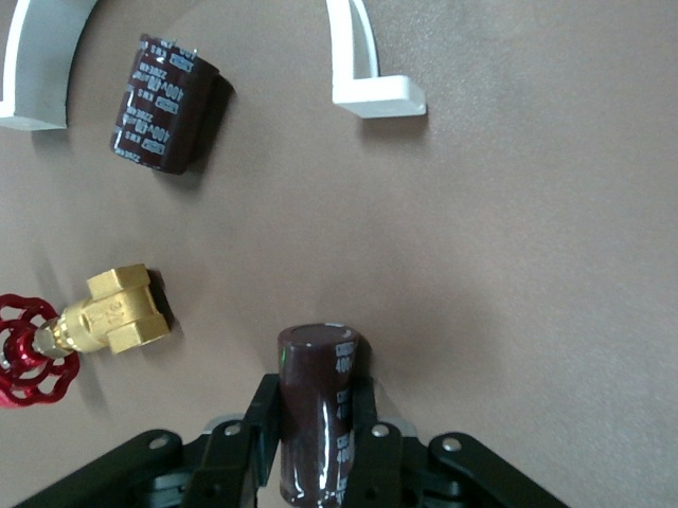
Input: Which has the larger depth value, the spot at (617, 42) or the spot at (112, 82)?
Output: The spot at (112, 82).
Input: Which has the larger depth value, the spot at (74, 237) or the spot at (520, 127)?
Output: The spot at (74, 237).
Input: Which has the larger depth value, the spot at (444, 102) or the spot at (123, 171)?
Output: The spot at (123, 171).
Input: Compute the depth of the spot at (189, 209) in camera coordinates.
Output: 18.3 centimetres.
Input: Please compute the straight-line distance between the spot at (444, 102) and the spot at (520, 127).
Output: 2.8 centimetres.
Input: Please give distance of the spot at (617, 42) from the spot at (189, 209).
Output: 17.1 centimetres.
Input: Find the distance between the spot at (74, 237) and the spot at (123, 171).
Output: 4.5 centimetres.
